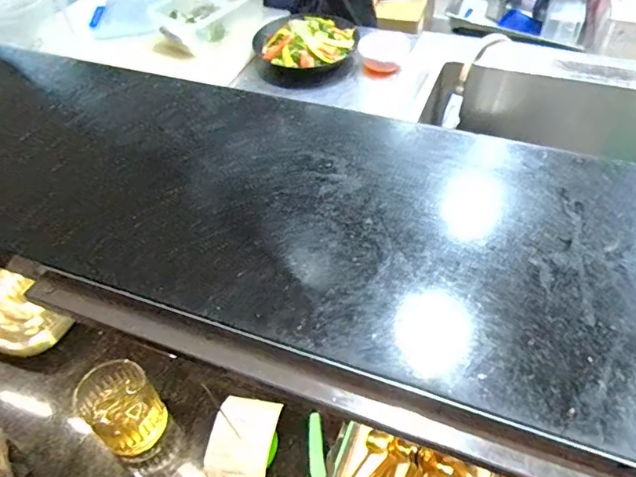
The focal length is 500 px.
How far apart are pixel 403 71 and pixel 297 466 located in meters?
0.817

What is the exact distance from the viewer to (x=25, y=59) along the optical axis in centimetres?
68.5

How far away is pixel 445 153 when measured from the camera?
48.1 centimetres

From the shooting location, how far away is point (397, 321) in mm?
360

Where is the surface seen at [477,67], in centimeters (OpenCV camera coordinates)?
(35.7, -37.9, 110.3)

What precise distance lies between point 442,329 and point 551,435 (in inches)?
3.72

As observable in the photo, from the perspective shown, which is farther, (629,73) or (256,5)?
(256,5)

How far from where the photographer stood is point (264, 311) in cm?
37.3

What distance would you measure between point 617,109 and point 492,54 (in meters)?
0.367

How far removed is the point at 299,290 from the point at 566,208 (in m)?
0.243

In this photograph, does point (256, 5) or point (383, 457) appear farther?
point (256, 5)

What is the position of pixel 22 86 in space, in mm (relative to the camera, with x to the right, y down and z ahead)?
(-460, -236, 788)

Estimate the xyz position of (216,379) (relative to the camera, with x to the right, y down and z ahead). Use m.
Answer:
(-0.138, 0.193, 0.681)

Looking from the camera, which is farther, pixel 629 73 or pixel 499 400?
pixel 629 73

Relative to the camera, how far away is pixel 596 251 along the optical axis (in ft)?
1.291

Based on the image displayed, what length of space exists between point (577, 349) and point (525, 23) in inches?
72.88

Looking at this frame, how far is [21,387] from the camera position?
0.681 metres

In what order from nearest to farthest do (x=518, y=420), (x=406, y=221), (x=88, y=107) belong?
(x=518, y=420)
(x=406, y=221)
(x=88, y=107)

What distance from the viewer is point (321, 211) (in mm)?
441

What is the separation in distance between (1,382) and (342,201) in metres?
0.565

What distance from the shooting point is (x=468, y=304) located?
0.366 meters

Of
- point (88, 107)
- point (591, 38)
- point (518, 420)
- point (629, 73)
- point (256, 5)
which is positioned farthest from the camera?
point (591, 38)

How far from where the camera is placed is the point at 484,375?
12.94 inches
